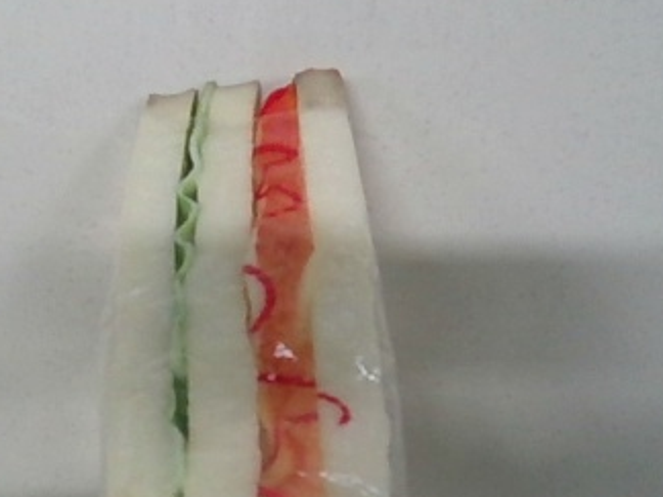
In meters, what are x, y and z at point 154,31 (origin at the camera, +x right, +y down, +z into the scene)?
(-0.041, -0.050, 0.186)

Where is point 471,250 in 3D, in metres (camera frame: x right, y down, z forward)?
(0.034, 0.001, 0.198)

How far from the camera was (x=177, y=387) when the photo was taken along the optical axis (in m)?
0.13

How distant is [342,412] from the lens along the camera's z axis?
4.95 inches

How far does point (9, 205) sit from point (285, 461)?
108mm

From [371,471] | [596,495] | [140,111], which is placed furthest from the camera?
[596,495]

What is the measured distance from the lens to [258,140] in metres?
0.17

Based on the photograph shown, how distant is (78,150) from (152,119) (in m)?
0.02

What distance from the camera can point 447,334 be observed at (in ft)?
0.66

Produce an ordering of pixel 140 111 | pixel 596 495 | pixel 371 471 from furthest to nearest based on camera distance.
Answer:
pixel 596 495, pixel 140 111, pixel 371 471

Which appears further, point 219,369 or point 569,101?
point 569,101

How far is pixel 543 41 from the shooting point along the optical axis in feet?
0.63

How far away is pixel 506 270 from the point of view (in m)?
0.20

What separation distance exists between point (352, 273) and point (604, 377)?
96 millimetres

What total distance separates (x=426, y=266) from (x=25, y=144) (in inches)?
3.99

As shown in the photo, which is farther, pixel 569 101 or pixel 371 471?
pixel 569 101

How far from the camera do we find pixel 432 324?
0.20 metres

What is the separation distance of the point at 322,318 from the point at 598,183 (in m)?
0.09

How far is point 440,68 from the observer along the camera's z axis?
191mm

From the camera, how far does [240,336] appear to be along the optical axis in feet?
0.44

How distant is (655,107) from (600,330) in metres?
0.06

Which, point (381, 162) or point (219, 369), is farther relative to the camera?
point (381, 162)

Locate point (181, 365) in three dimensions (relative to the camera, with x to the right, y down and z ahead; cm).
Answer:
(-2.5, 2.0, 13.1)
